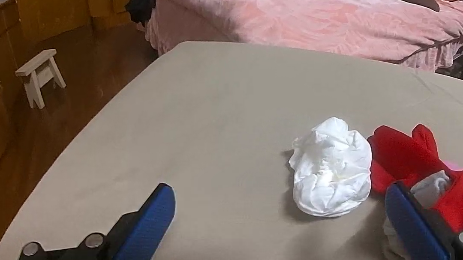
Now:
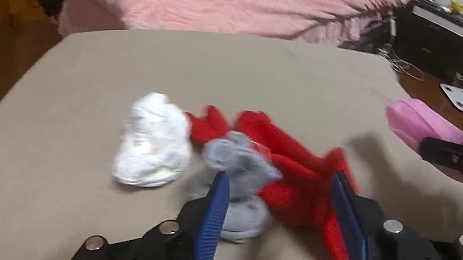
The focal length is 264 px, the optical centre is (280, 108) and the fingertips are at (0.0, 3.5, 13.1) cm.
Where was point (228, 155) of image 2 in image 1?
[446, 190]
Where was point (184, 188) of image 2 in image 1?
[375, 221]
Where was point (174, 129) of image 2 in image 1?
[362, 158]
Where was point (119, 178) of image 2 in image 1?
[305, 209]
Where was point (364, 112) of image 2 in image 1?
out of view
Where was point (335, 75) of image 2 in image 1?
out of view
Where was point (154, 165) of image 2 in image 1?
[349, 196]
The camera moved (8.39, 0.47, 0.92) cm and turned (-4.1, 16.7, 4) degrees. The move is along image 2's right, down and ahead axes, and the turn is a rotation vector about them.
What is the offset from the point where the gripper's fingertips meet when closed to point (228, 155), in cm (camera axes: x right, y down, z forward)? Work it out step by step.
In image 1: (446, 190)
Lens distortion: too large to triangulate
Depth by eye ~ 13.8 cm
Right of the camera = (x - centre x) * depth / focal length = (228 - 280) * 13.8 / 264 = -2.7 cm
Down from the camera = (y - centre y) * depth / focal length = (155 - 108) * 13.8 / 264 = 2.5 cm
Offset = (right, down, depth) - fingertips = (-2.7, 2.5, 13.8) - (0.0, 3.5, 13.1) = (-2.7, -1.0, 0.7) cm
Would the fingertips close on that exact spot? maybe
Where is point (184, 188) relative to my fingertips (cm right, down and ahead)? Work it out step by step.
In image 1: (375, 221)
Lens distortion: too large to triangulate
Depth by eye ~ 17.7 cm
Right of the camera ~ -7.0 cm
Down from the camera ~ 5.8 cm
Offset = (right, down, depth) - fingertips = (-7.0, 5.8, 17.7) - (0.0, 3.5, 13.1) = (-7.0, 2.3, 4.6) cm
Would the fingertips close on that exact spot? no
